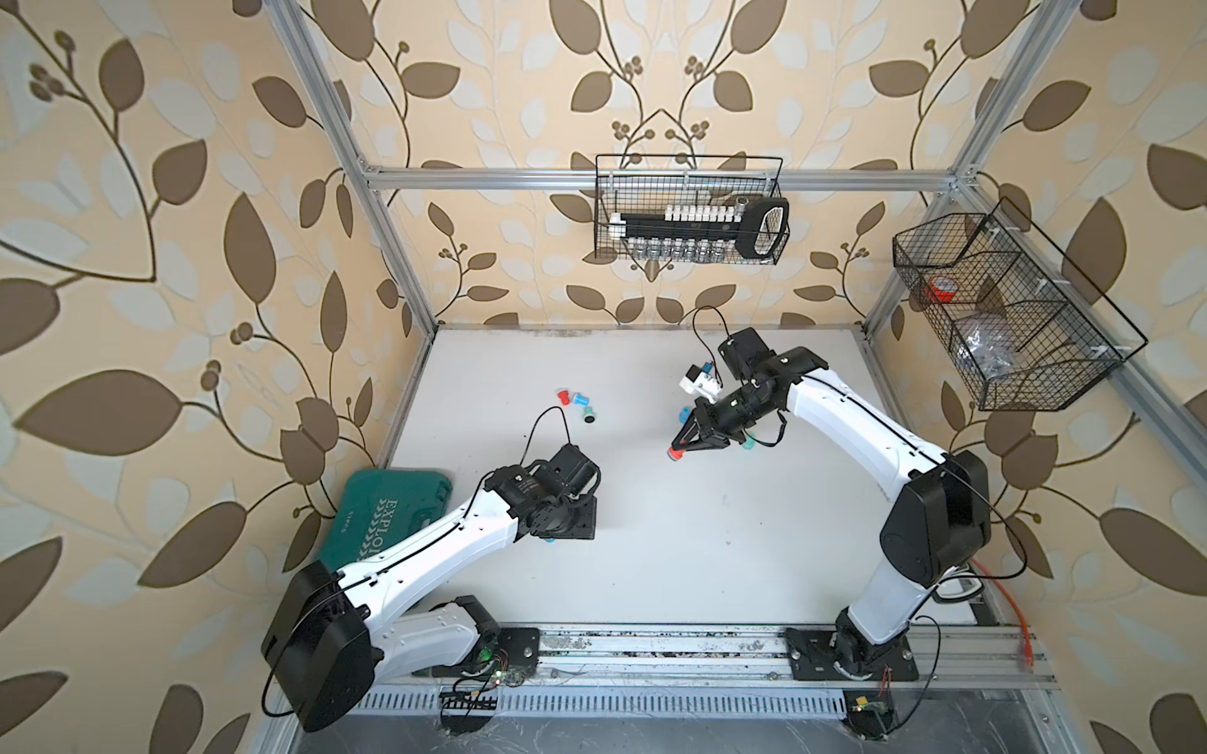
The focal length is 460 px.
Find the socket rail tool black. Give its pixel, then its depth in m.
(755, 226), 0.846 m
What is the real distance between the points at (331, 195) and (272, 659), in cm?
77.7
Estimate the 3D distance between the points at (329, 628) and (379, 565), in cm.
6.5
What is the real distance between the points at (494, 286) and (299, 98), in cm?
50.7
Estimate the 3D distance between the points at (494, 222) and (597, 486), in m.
0.662
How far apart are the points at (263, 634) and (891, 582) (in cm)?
67.4
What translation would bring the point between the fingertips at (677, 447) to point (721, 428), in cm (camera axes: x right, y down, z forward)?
6.1, -4.1, -7.1
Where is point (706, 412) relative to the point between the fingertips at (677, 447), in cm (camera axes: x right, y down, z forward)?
3.7, -6.7, -7.6
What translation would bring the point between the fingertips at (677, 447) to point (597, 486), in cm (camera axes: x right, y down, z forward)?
-13.0, 3.4, -13.1
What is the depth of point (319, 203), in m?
0.844
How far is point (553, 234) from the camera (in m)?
1.039
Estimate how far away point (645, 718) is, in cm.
70.6
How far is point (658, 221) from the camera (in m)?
0.849
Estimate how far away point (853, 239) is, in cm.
105.8
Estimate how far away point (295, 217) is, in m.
0.780
